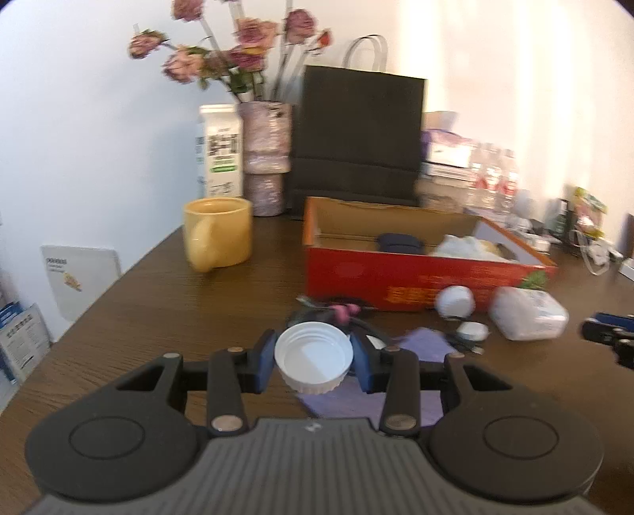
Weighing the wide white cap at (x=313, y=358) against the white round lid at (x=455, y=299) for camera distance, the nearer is the wide white cap.
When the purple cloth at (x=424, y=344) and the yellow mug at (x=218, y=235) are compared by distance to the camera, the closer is the purple cloth.
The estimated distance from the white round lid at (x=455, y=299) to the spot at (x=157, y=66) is 83.4 centimeters.
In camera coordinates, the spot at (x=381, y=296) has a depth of 30.7 centimeters.
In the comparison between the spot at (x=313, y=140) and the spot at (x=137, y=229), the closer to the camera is the spot at (x=313, y=140).
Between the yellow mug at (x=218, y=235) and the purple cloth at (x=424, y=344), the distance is 27.5 centimeters.
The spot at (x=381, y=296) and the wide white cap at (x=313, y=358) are 19.3 centimeters apart.
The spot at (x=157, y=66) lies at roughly 56.1 centimeters from the camera.
